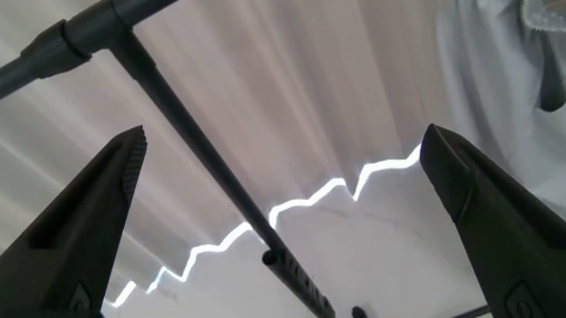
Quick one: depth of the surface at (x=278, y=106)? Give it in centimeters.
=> 110.2 centimeters
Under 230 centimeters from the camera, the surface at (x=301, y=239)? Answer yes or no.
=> yes
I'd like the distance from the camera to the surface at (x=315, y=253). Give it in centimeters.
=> 130.4 centimeters
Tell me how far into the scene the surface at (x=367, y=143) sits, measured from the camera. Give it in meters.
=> 1.302 meters
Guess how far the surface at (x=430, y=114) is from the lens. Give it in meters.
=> 1.285 meters
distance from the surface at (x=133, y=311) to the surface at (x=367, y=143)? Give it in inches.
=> 44.4 inches
